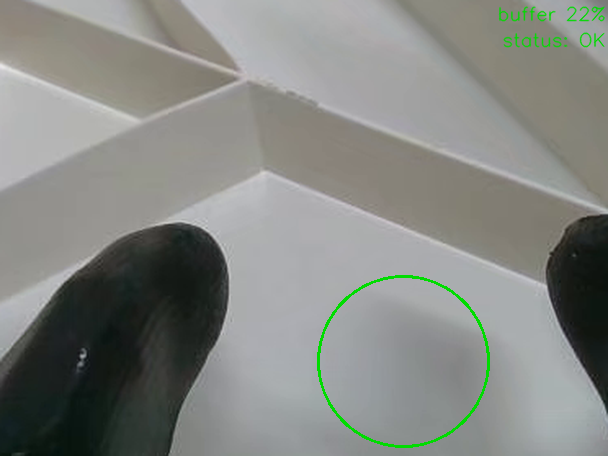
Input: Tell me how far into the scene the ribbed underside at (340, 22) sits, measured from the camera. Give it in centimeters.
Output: 18.1 cm
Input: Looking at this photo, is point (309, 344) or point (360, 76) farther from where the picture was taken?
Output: point (360, 76)
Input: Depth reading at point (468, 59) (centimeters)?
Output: 17.3 cm
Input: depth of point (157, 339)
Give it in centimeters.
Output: 7.6 cm
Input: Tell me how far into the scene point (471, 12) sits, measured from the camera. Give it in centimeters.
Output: 17.0 cm
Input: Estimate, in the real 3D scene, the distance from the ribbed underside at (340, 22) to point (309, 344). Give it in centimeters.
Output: 9.2 cm
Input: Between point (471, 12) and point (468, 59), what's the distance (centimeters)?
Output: 1.2 cm
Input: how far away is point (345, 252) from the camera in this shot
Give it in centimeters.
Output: 14.7 cm
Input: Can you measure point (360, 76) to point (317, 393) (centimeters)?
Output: 8.3 cm
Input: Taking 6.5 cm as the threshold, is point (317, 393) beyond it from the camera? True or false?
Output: true
